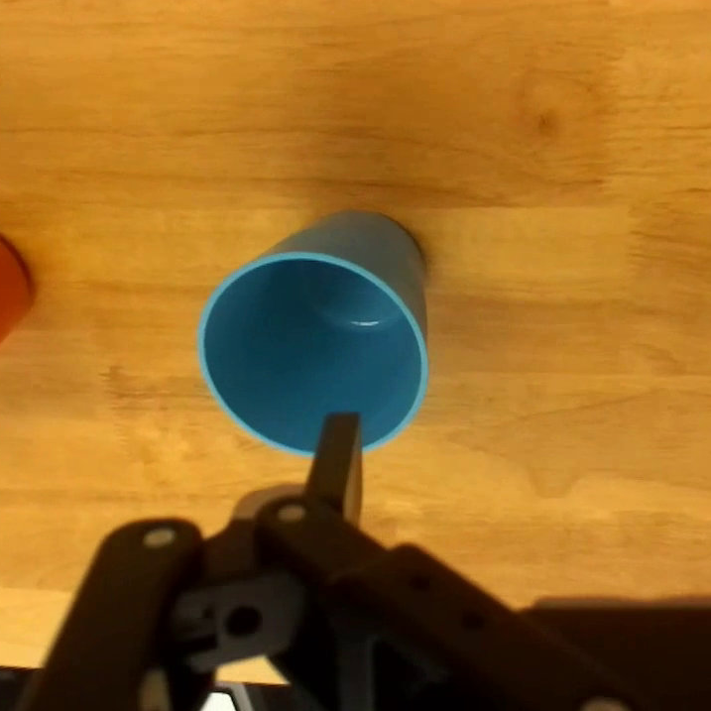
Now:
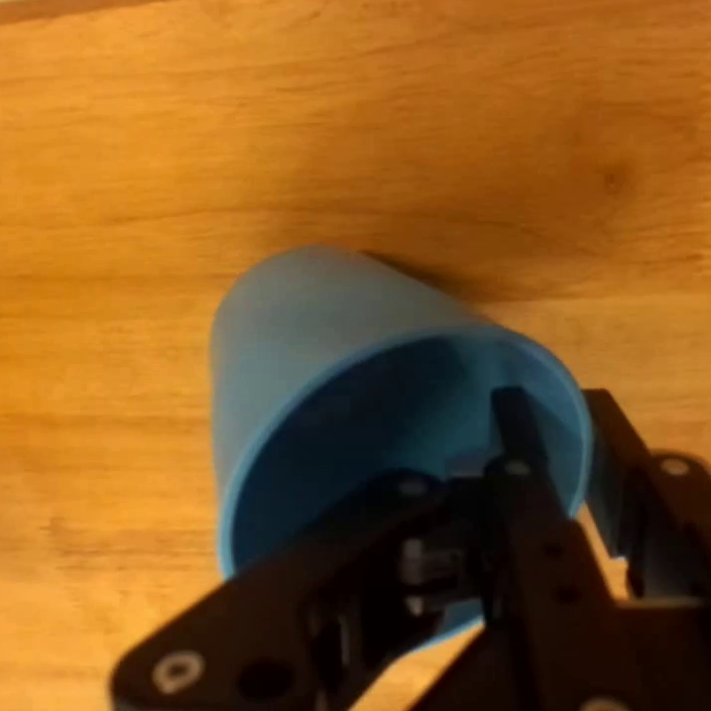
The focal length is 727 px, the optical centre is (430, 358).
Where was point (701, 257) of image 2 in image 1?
[602, 181]
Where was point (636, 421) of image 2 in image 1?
[553, 299]
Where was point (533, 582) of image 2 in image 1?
on the gripper
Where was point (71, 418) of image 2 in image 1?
[136, 286]
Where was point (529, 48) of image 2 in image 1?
[492, 28]
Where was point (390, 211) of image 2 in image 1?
[389, 137]
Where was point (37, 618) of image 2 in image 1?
[90, 450]
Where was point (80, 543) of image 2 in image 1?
[132, 388]
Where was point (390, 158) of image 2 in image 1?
[392, 99]
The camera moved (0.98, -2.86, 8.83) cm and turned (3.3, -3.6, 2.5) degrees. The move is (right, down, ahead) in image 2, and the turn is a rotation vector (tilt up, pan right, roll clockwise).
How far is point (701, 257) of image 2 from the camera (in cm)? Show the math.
Same point in image 1: (602, 181)
Lens distortion: small
With the camera's turn undone = (602, 181) rotated by (-3.3, 3.6, -2.5) degrees = (641, 214)
Disparity in x = 641 - 701 = -60 px
Pixels from centre = 641 - 430 = 211 px
Depth = (focal length · move right - pixels from centre · move ahead) / disparity = (727 · 0.98 - 211 · 8.83) / (-60) = (712.46 - 1863.13) / (-60) = -1150.67 / (-60) = 19.2 cm
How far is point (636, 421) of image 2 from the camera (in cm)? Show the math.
Same point in image 1: (553, 299)
Lens distortion: small
With the camera's turn undone = (553, 299) rotated by (-3.3, 3.6, -2.5) degrees = (598, 334)
Disparity in y = 334 - 421 = -87 px
Pixels from centre = 334 - 358 = -24 px
Depth = (focal length · move down - pixels from centre · move ahead) / disparity = (727 · (-2.86) - (-24) · 8.83) / (-87) = (-2079.22 - (-211.92)) / (-87) = -1867.3 / (-87) = 21.5 cm
